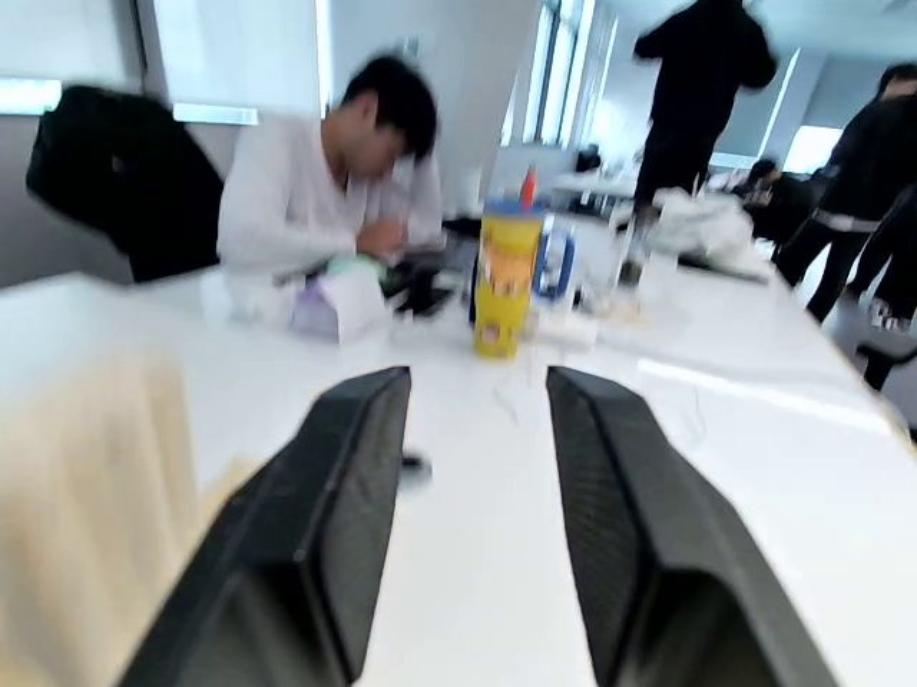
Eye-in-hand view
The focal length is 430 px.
How wide do my fingers need to spread to hold the yellow cup?
A. 3.9 centimetres
B. 7.3 centimetres
B
Tell me how long the yellow cup is, end to end.
A. 10.7 centimetres
B. 73.2 centimetres
C. 20.3 centimetres
D. 38.5 centimetres
C
